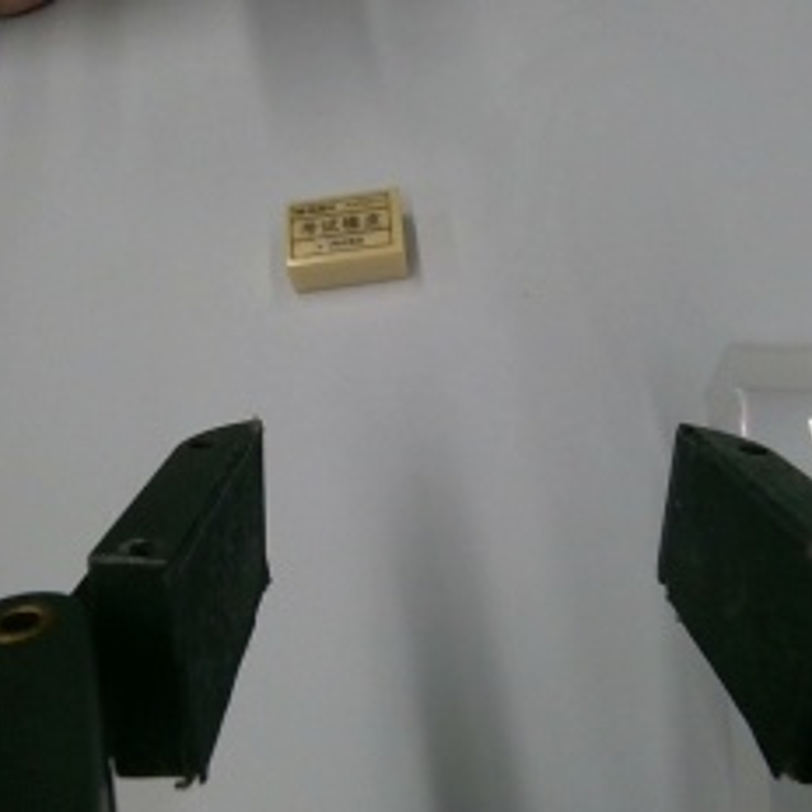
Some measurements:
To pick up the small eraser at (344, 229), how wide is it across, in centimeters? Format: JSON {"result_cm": 3.1}
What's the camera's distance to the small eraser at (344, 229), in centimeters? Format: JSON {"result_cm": 20.5}
